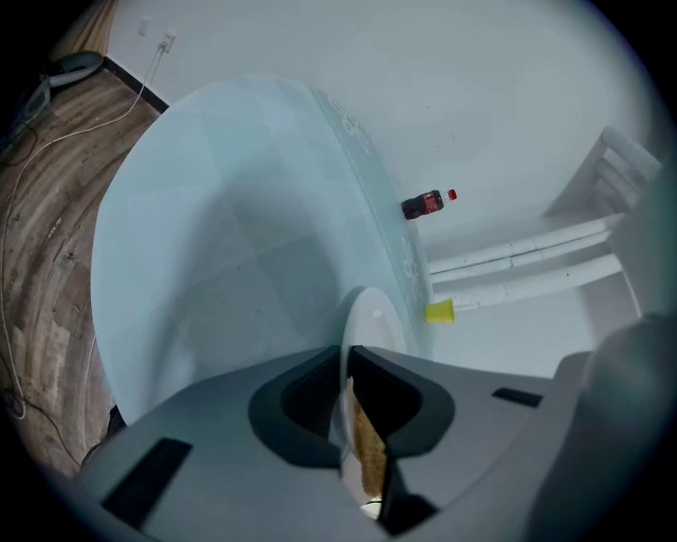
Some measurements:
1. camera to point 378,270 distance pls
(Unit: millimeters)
About 194 mm.
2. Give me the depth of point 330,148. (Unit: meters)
About 0.168 m.
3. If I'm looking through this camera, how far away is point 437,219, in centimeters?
About 80.5 cm.
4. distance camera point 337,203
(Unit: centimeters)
About 15.1 cm.
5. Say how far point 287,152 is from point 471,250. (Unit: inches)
About 32.9 in.
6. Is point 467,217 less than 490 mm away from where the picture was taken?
Nope.
